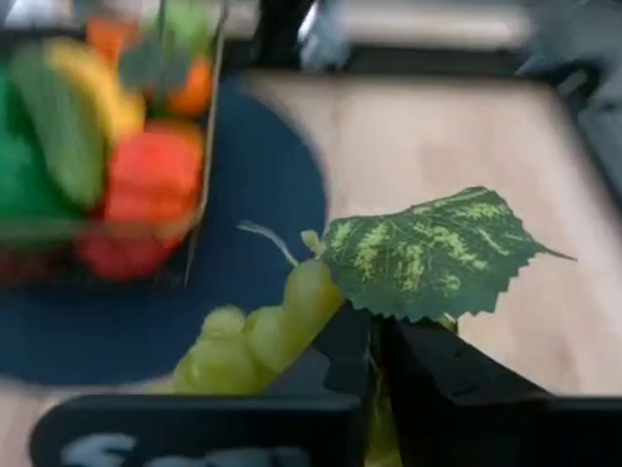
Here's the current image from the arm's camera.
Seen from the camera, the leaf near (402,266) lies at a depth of 90 millimetres.
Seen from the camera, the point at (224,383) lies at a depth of 115 millimetres.
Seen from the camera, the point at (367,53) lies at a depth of 535 millimetres.
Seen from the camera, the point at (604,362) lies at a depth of 345 millimetres.
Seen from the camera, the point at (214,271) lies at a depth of 369 millimetres.
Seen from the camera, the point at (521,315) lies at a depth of 365 millimetres.
